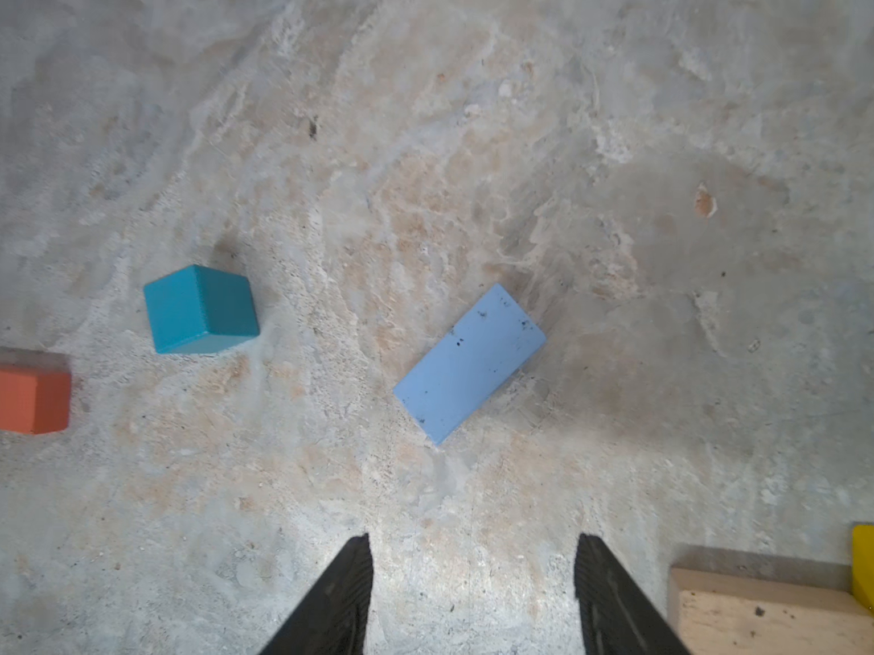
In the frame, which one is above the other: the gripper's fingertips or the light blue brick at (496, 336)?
The light blue brick at (496, 336) appears above the gripper's fingertips in the frame.
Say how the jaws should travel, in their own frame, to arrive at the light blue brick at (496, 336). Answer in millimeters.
Shift 12 mm to the right, 21 mm up and 74 mm forward.
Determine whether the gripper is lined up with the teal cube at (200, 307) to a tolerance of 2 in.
No.
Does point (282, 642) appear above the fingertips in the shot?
No.
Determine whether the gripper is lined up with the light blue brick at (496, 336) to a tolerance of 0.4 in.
No.
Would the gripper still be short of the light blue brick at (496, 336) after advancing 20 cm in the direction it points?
No.
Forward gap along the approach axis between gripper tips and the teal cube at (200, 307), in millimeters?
Estimated 90 mm.
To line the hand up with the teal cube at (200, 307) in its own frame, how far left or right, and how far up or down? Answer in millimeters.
Aligning the claw with the teal cube at (200, 307) in the end effector's frame takes 111 mm to the left and 27 mm up.
